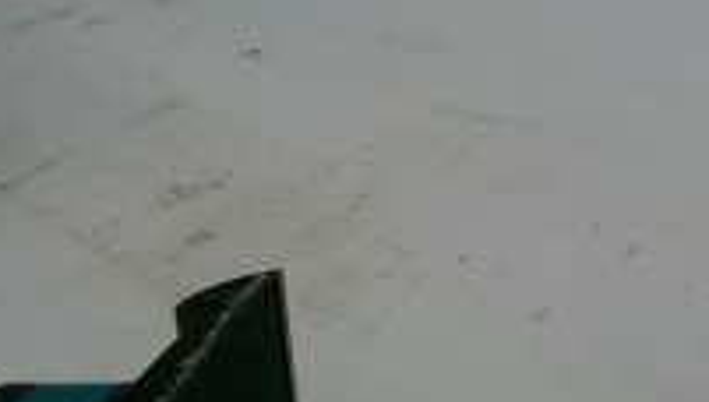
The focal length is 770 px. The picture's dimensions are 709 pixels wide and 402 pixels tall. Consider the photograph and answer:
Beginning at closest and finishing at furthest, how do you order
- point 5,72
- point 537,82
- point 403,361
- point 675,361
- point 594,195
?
point 675,361 < point 403,361 < point 594,195 < point 537,82 < point 5,72

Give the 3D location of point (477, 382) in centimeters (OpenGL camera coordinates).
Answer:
(2.7, -4.0, -16.6)

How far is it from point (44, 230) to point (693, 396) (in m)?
0.207

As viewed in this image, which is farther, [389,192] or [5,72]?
[5,72]

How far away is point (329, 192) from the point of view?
24.8 centimetres

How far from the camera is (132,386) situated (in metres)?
0.076

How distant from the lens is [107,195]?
27.7 cm

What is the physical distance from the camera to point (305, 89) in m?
0.317

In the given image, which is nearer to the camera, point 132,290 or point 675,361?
point 675,361

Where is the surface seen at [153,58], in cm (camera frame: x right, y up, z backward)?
(-8.9, 6.4, -38.4)

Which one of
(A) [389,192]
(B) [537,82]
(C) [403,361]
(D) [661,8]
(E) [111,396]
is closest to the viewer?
(E) [111,396]

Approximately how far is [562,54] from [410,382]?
6.85 inches

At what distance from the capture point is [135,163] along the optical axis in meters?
0.294

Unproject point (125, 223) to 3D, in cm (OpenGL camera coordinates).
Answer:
(-7.0, -0.8, -25.8)

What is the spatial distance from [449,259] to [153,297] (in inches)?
3.23

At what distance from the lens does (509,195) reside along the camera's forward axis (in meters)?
0.225

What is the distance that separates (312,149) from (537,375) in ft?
0.443

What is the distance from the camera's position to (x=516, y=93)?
0.913ft

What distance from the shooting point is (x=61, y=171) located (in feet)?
0.985

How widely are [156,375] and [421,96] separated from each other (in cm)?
22.7

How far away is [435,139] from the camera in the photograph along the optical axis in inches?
10.34

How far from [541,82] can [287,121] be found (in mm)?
95
